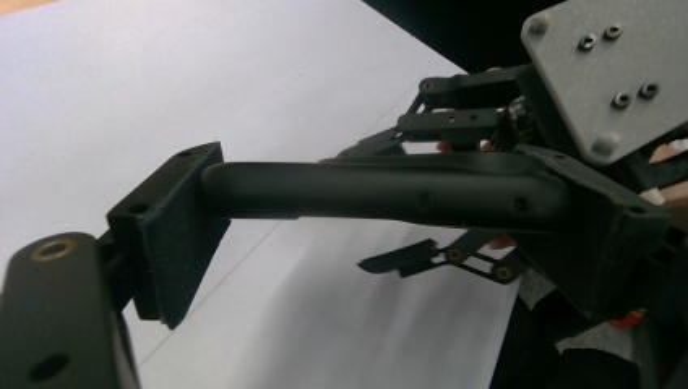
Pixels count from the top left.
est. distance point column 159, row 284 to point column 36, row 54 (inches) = 13
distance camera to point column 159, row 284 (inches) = 3
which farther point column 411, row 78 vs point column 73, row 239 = point column 411, row 78
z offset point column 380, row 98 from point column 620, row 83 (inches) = 11
